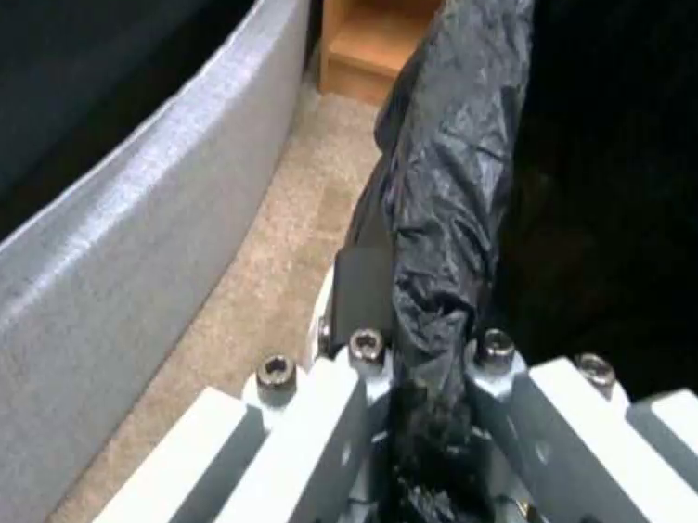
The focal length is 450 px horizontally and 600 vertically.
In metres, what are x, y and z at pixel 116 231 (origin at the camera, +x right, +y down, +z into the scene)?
(-0.187, -0.019, 0.369)

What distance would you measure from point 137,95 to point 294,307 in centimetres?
24.8

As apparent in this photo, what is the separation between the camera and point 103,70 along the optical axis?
0.365m

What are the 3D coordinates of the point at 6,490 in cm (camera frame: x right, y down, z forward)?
(-25.4, 12.8, 34.8)

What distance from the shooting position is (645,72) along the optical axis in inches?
7.04

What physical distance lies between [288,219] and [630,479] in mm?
596

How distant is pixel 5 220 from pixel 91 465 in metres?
0.199

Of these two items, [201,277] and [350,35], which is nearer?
[201,277]

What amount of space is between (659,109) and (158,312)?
1.405 feet

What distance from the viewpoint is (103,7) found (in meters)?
0.350

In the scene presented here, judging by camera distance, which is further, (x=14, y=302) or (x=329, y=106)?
(x=329, y=106)

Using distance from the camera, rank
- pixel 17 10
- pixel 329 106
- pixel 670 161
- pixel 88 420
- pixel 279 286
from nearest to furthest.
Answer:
pixel 670 161
pixel 17 10
pixel 88 420
pixel 279 286
pixel 329 106

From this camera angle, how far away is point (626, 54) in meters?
0.176

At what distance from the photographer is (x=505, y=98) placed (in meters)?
0.119

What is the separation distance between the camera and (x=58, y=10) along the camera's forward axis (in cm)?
31.4

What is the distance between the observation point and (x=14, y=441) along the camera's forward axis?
339 millimetres

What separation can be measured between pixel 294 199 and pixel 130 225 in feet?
1.005

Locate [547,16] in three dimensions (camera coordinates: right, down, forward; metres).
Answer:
(0.071, -0.066, 0.157)

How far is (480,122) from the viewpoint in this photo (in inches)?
4.61

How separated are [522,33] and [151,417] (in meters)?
0.452

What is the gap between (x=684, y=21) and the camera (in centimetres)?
16.3

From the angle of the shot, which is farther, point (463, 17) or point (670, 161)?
point (670, 161)

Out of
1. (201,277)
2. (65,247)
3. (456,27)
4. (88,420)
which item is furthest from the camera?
(201,277)
